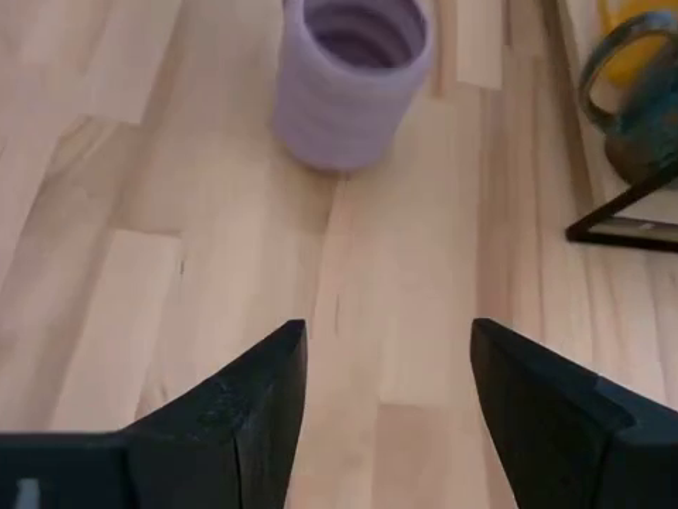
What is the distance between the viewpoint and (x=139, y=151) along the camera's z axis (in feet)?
1.031

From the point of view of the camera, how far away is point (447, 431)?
28.3 cm

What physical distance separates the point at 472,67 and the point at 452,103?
0.049 meters

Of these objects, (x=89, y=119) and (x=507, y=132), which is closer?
(x=89, y=119)

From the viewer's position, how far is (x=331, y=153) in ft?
1.005

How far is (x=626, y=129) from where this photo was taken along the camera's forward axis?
0.955 ft

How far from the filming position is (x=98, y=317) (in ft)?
0.892

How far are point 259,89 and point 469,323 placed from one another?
231 millimetres

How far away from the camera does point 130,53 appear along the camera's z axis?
0.341 metres

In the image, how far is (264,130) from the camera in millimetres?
337

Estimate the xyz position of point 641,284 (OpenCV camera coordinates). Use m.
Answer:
(0.236, 0.024, 0.348)

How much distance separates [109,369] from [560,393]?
258 millimetres

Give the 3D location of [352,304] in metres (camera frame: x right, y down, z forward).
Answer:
(0.009, 0.033, 0.302)

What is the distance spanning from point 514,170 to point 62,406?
348mm

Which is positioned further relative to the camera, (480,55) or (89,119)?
(480,55)

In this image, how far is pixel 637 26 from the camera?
9.31 inches

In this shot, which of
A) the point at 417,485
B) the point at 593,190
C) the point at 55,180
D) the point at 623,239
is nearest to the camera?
the point at 417,485

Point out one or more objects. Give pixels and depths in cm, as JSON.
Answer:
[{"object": "lilac mug", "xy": [352, 78], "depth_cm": 24.8}]
